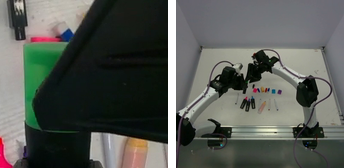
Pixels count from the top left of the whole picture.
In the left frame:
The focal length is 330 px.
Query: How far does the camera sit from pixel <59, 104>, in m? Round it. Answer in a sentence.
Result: The camera is separated from pixel <59, 104> by 0.11 meters.
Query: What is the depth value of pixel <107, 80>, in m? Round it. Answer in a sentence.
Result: Looking through the camera, pixel <107, 80> is about 0.10 meters away.
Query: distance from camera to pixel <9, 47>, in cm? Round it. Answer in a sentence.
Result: From the viewpoint of this photo, pixel <9, 47> is 28 centimeters away.
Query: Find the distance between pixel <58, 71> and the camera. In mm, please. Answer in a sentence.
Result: From the viewpoint of this photo, pixel <58, 71> is 103 millimeters away.
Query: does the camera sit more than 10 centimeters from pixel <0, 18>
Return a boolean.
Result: True
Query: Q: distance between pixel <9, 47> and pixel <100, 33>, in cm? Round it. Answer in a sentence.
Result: A string stretched from pixel <9, 47> to pixel <100, 33> would measure 20 centimeters.
